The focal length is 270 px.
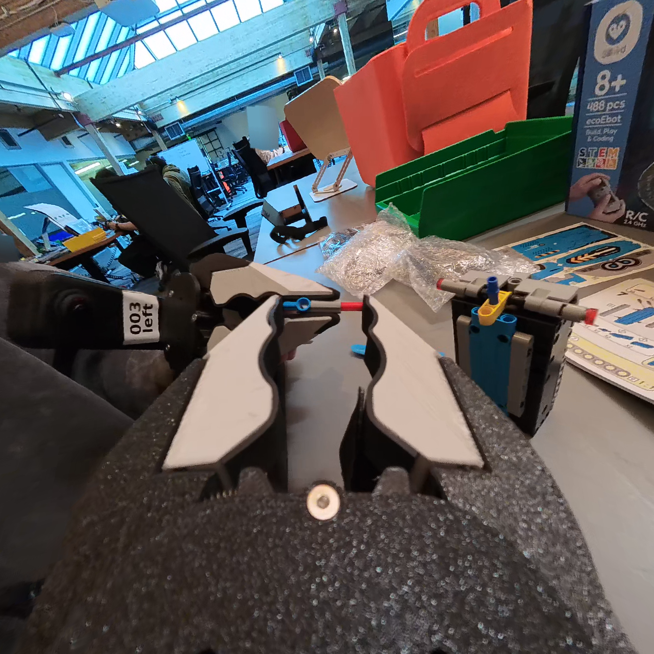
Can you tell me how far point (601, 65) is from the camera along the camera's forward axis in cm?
29.2

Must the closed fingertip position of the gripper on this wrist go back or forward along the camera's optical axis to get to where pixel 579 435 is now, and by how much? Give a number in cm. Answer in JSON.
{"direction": "forward", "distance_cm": 3.5}

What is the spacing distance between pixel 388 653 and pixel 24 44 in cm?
608.0

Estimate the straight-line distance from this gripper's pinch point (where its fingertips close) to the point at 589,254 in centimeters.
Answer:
36.0

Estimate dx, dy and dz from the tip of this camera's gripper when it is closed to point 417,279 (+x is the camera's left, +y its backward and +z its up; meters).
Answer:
(-0.115, -0.196, 0.046)

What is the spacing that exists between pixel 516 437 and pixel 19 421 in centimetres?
32.3

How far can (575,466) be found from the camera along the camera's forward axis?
0.573ft

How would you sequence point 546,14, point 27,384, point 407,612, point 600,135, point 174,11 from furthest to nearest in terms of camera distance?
point 174,11 > point 546,14 > point 600,135 > point 27,384 > point 407,612

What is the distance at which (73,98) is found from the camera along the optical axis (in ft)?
16.404

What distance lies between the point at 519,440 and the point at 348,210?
80.4 cm

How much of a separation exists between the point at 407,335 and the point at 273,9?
7455mm

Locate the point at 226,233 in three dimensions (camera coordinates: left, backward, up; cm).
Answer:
(35.8, -98.0, 33.3)

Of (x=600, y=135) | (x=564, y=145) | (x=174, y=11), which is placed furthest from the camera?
(x=174, y=11)

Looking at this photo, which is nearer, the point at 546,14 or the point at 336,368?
the point at 336,368

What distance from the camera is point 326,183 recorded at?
1.217 meters

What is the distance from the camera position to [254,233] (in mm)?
3488

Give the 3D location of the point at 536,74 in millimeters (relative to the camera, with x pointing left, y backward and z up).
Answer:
(-686, -899, 828)

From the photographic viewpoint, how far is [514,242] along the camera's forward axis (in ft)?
1.293

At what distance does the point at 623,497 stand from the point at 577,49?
1244 mm

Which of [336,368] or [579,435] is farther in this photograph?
[336,368]

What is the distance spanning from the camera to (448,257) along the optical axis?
1.079 feet

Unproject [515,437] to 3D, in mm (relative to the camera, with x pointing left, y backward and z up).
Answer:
(-46, -67, -27)

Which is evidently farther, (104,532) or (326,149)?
(326,149)

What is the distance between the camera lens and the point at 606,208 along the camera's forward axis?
35.2cm

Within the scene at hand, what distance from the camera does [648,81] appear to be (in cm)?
26.5

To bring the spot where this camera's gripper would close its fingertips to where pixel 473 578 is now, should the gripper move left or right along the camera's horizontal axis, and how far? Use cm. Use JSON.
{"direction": "right", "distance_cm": 2.3}

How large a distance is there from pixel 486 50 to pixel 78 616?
0.759 m
